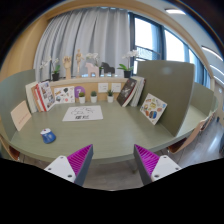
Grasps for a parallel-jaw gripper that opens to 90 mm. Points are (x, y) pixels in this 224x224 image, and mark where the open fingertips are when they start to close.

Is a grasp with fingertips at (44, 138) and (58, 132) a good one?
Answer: No

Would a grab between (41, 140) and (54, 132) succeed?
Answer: Yes

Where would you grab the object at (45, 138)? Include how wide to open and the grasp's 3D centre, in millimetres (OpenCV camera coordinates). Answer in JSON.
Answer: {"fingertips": [[42, 142], [53, 131]], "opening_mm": 90, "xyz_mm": [-313, 122, 327]}

